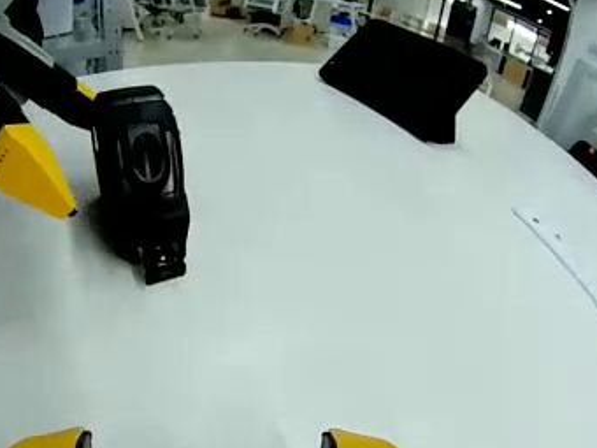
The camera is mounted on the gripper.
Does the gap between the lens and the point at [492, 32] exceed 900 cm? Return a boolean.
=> False
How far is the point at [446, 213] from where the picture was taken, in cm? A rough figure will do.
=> 32 cm
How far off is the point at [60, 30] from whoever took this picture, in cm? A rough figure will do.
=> 79 cm
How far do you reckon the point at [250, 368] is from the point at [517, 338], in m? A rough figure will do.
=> 0.19 m
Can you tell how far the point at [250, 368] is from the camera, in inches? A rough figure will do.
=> 6 in
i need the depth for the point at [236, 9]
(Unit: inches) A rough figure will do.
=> 157 in
